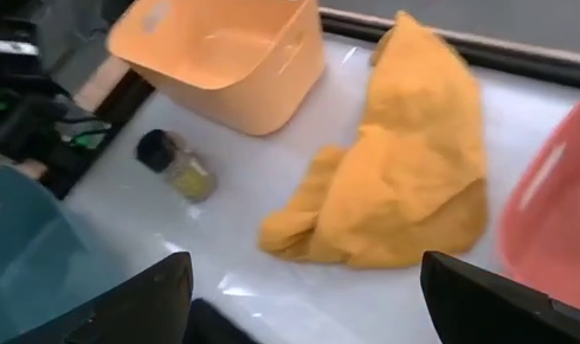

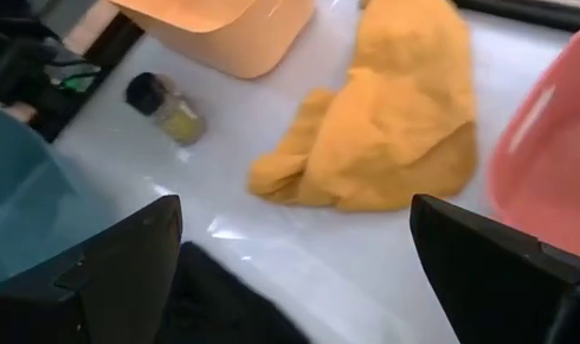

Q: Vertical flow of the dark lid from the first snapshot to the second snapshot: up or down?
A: up
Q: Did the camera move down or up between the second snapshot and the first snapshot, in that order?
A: up
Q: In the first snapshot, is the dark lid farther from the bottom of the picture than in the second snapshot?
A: no
